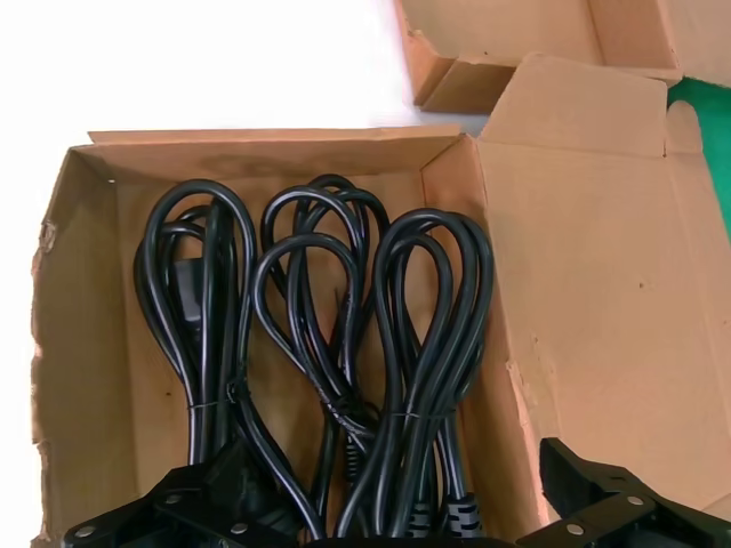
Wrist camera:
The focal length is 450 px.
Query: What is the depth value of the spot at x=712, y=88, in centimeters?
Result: 35.4 centimeters
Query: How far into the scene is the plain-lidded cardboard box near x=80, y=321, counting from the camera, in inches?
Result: 7.1 inches
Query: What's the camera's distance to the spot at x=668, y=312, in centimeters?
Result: 28.2 centimeters
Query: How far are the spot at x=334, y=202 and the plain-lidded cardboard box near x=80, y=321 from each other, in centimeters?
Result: 12.0 centimeters
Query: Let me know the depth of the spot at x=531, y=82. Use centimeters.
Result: 24.3 centimeters
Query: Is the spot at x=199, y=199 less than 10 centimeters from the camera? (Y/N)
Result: N
